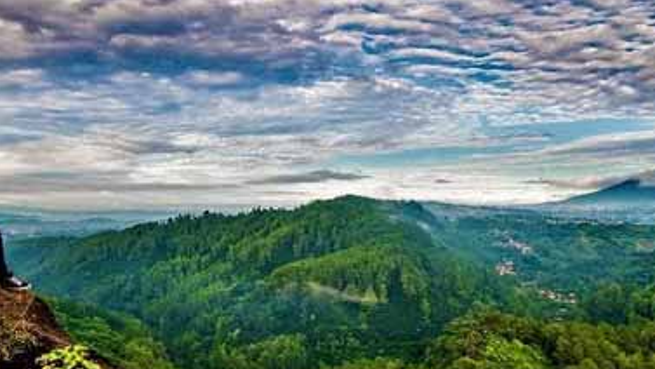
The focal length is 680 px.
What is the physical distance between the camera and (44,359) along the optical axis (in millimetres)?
6842

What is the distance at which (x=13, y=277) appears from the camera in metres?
9.13

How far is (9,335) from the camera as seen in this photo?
790cm

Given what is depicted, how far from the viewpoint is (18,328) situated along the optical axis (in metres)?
8.04

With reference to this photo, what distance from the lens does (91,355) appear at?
7.83 m

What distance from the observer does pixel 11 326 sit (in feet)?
26.3

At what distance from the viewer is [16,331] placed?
7.97 m
